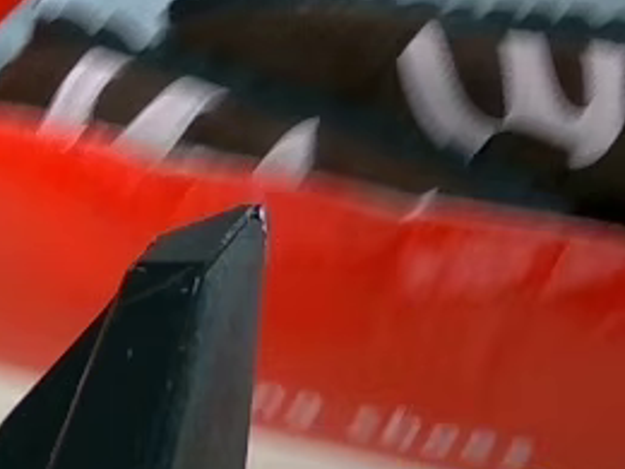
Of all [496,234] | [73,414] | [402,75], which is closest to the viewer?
[73,414]

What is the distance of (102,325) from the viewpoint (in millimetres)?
75

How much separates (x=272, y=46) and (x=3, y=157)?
90 millimetres

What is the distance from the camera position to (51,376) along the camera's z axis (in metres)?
0.072

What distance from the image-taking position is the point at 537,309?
0.167 m

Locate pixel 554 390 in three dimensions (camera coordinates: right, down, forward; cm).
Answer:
(4.6, 3.0, 18.0)

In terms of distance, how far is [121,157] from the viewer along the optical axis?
0.545ft

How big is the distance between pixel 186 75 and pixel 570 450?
0.381 ft

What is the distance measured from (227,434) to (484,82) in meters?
0.164

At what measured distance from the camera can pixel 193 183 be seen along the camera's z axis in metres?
0.168

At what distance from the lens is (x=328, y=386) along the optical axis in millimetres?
196

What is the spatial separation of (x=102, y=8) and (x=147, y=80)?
0.059 meters

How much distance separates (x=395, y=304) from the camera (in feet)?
0.572

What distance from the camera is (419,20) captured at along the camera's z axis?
0.236 m

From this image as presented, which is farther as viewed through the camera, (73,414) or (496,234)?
(496,234)

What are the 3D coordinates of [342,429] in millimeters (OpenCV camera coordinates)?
(7, 41, 205)

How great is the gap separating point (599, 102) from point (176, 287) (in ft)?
0.553

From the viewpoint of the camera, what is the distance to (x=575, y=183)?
220 mm

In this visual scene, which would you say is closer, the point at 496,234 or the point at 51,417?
the point at 51,417

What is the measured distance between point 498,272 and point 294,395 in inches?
2.30

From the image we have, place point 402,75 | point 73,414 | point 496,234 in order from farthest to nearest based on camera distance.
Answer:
point 402,75, point 496,234, point 73,414

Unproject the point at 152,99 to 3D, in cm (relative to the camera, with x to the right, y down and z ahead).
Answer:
(-3.4, -2.9, 21.0)

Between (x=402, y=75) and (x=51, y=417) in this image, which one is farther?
(x=402, y=75)
